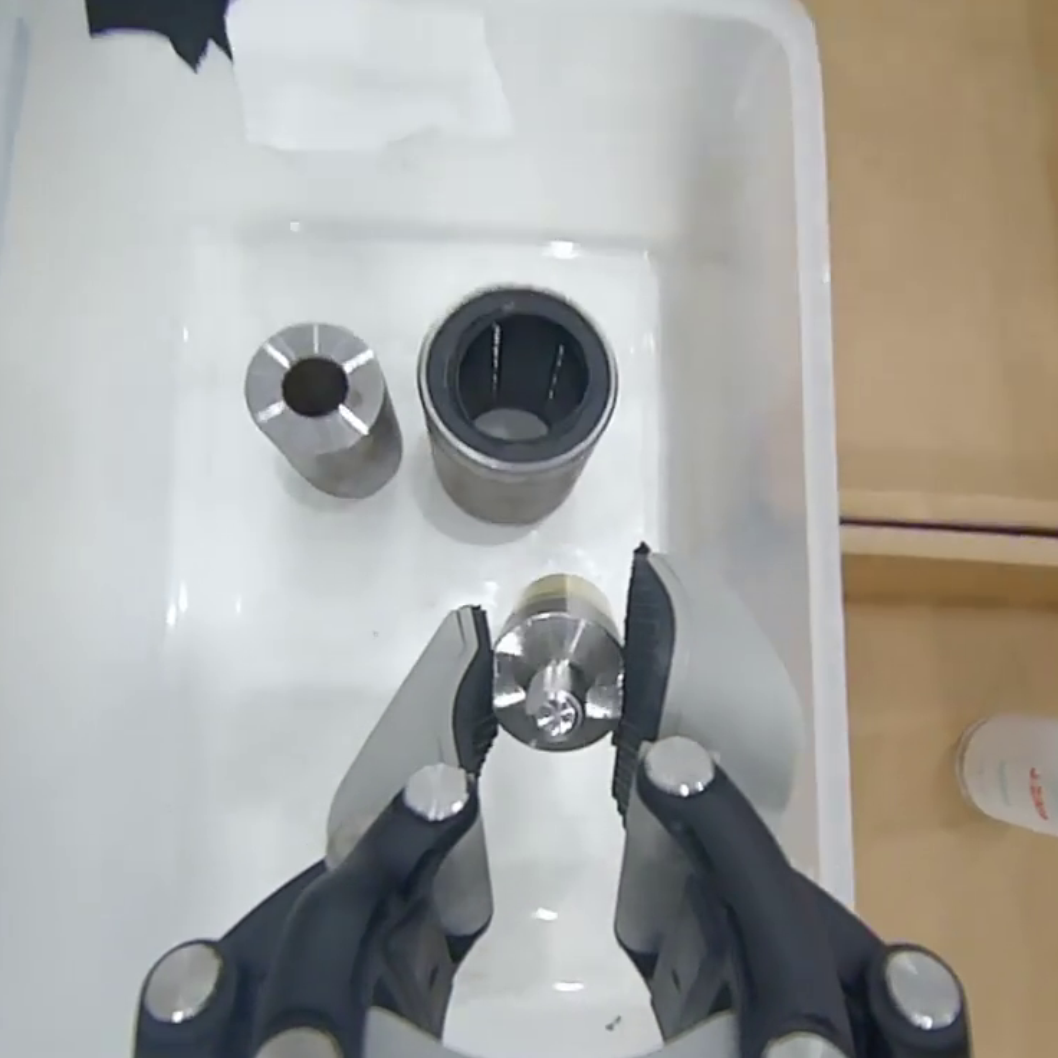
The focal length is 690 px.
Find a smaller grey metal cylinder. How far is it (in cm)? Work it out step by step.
Location: (315, 393)
Endpoints: (263, 433), (387, 392)
Apparent span = sqrt((387 - 263)^2 + (433 - 392)^2) = 131 px
Actual span: about 3.6 cm
Distance from the camera = focal length * actual span / apparent span = 690 * 3.6 / 131 = 19.0 cm
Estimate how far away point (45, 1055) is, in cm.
17.1
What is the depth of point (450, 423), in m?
0.175
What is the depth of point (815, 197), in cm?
16.4
